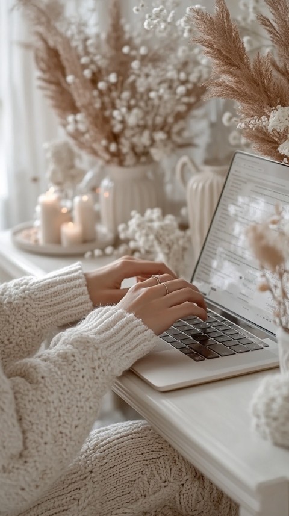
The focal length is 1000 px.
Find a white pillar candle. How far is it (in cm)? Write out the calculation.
Location: (49, 217)
Edge pixels: (49, 189), (50, 243)
Apparent size = √((50 − 49)² + (243 − 189)²) = 54 px
True size ≈ 13.8 cm
Depth = focal length × true size ÷ apparent size = 1000 × 13.8 ÷ 54 = 255.6 cm
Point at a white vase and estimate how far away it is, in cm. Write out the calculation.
Location: (201, 196)
Edge pixels: (195, 261), (202, 165)
Apparent size = √((202 − 195)² + (261 − 165)²) = 96 px
True size ≈ 22.1 cm
Depth = focal length × true size ÷ apparent size = 1000 × 22.1 ÷ 96 = 230.2 cm
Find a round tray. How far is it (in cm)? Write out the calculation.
Location: (34, 246)
Edge pixels: (12, 239), (111, 244)
Apparent size = √((111 − 12)² + (244 − 239)²) = 99 px
True size ≈ 24.9 cm
Depth = focal length × true size ÷ apparent size = 1000 × 24.9 ÷ 99 = 251.5 cm
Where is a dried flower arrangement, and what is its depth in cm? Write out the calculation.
Location: (157, 238)
Edge pixels: (128, 221), (185, 255)
Apparent size = √((185 − 128)² + (255 − 221)²) = 66 px
True size ≈ 14.6 cm
Depth = focal length × true size ÷ apparent size = 1000 × 14.6 ÷ 66 = 221.2 cm
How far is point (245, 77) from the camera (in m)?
1.79
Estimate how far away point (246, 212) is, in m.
2.00
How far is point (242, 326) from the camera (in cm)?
192.0
